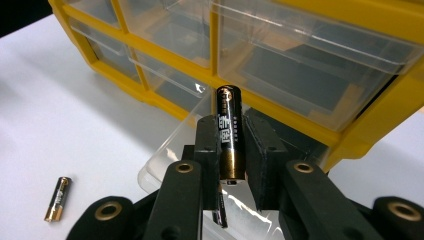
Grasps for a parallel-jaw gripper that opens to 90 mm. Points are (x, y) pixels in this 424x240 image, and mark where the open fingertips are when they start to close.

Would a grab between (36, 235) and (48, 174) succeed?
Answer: No

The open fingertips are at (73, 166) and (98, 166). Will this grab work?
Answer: No

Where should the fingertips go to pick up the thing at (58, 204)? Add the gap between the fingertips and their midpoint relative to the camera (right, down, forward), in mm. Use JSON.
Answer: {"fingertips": [[47, 200], [75, 199]], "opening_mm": 34, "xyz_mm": [-177, 94, 255]}

